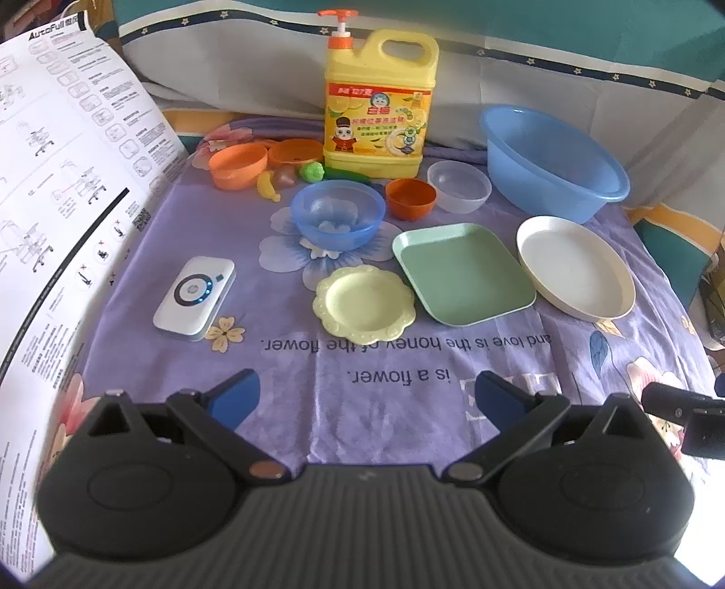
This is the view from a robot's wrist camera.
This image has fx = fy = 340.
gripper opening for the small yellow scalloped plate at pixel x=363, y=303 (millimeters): 99
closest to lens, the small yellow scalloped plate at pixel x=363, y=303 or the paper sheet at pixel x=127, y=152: small yellow scalloped plate
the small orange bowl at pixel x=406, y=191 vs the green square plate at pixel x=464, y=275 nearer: green square plate
